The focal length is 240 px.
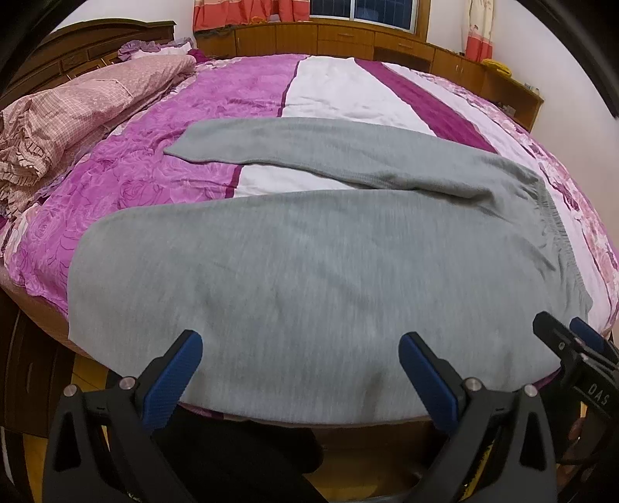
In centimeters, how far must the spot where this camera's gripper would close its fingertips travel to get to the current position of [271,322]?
1.9

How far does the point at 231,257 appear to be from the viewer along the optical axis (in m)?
0.163

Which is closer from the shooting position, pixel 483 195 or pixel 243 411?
pixel 243 411

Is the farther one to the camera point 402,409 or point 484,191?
point 484,191

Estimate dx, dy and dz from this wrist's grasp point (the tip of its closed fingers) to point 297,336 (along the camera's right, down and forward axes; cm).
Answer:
(0.0, 0.8, 0.6)

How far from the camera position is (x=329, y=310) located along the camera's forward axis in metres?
0.145

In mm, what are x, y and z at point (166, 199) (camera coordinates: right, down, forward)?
(-130, -64, 201)

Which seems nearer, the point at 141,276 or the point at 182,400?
the point at 182,400

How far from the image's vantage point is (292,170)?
23.2cm

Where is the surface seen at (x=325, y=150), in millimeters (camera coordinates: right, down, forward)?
(33, -138, 263)

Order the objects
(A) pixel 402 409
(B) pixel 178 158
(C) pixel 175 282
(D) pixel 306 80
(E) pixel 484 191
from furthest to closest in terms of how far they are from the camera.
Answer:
(D) pixel 306 80 → (B) pixel 178 158 → (E) pixel 484 191 → (C) pixel 175 282 → (A) pixel 402 409

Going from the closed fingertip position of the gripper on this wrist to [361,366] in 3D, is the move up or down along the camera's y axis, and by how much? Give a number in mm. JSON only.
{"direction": "down", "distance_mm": 26}

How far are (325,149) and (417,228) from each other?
15.2 centimetres

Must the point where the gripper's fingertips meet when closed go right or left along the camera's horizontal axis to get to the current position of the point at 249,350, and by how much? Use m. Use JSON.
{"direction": "left", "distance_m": 0.029}

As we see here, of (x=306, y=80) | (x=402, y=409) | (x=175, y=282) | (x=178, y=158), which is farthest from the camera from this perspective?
(x=306, y=80)

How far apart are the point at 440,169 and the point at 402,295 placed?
0.212 meters

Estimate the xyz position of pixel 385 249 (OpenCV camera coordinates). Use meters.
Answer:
(0.066, -0.012, 0.173)

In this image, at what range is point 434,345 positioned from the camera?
5.14 inches

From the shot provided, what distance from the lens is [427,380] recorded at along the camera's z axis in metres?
0.075

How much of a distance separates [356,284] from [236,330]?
0.274ft

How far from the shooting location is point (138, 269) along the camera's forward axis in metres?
0.151

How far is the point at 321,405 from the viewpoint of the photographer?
0.121 m

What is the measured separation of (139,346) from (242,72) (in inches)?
36.57

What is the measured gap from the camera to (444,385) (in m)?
0.065

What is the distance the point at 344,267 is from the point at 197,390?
128mm

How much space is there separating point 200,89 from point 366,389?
2.591ft

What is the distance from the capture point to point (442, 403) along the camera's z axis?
0.061m
